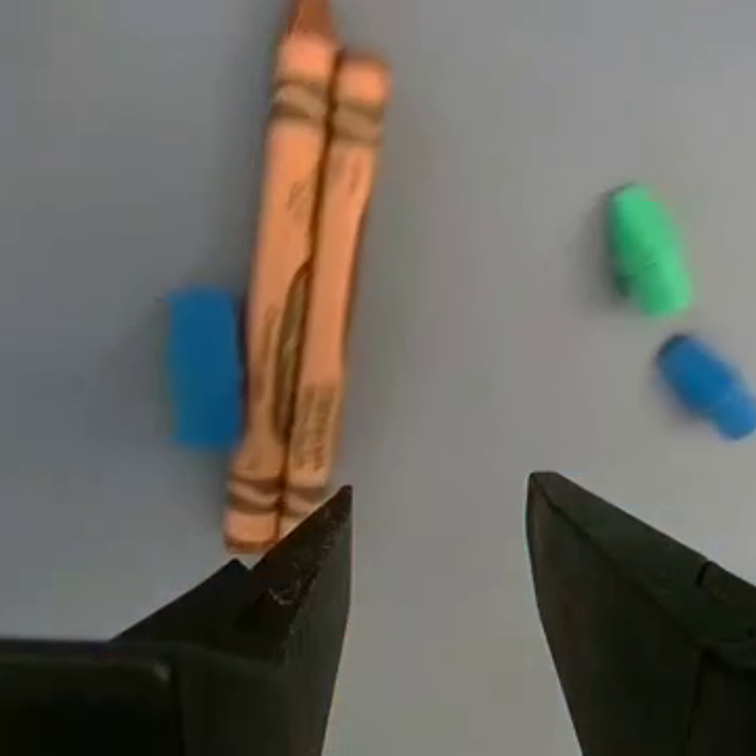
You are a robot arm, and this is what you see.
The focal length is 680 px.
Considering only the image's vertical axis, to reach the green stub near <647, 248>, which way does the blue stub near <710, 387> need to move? up
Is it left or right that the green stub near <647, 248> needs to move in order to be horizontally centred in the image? left
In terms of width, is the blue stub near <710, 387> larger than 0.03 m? no
